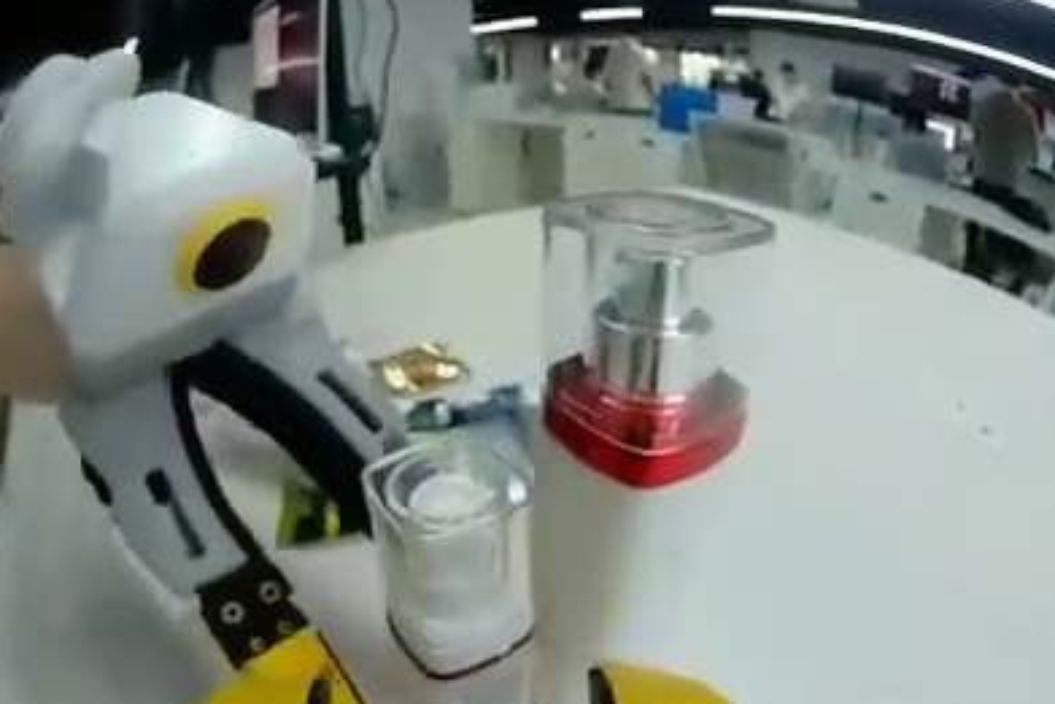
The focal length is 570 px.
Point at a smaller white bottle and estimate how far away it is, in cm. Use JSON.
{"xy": [449, 500], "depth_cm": 10.5}
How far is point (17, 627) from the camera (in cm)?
21.1
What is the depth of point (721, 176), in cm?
175.7
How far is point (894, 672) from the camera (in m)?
0.168
